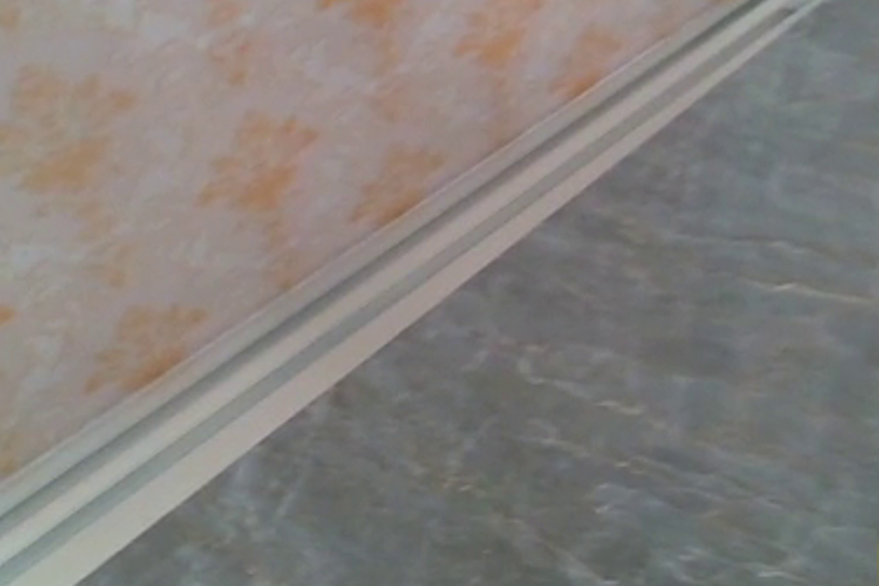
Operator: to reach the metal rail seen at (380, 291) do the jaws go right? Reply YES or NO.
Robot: NO
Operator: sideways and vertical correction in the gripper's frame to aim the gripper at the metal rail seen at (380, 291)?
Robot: left 0.8 in, down 5.7 in
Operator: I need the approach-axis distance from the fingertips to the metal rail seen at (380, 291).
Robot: 10.5 in
